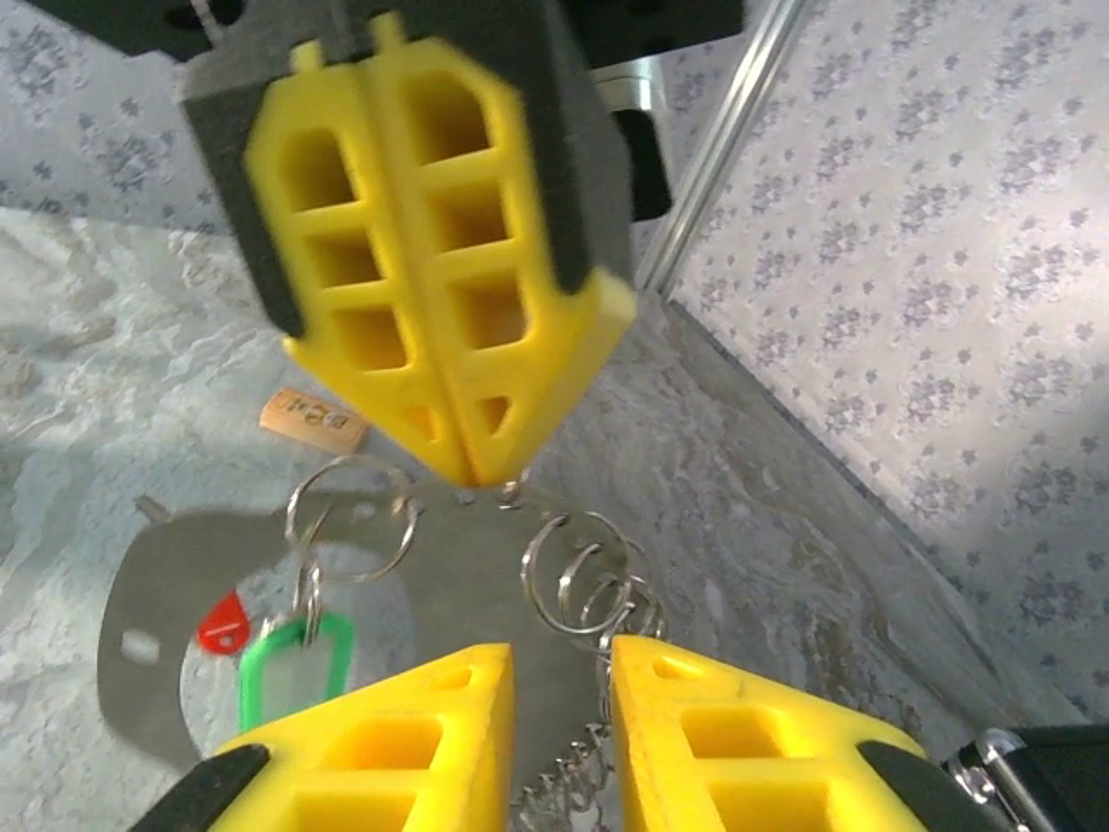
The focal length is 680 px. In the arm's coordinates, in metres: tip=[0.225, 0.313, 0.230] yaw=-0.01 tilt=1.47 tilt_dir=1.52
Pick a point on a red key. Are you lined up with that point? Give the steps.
Red key: pixel (226, 631)
Spot straight below the gripper: below the image
Error right in the image ≈ -0.082 m
Error up in the image ≈ 0.146 m
Image right, in the arm's axes = (cos(yaw), sin(yaw)) = (cos(-0.01), sin(-0.01)) = (1.000, -0.010)
Image up, in the arm's axes = (-sin(yaw), cos(yaw)) = (0.010, 1.000)
Move = error right * image right + error up * image up = -0.082 * (1.000, -0.010) + 0.146 * (0.010, 1.000) = (-0.081, 0.147) m
New position = tip + move = (0.225, 0.313) + (-0.081, 0.147) = (0.144, 0.460) m
Length of the move = sqrt((-0.081)^2 + 0.147^2) = 0.168 m
Lined up (within 0.02 m)? 0.168 >= 0.02, so no
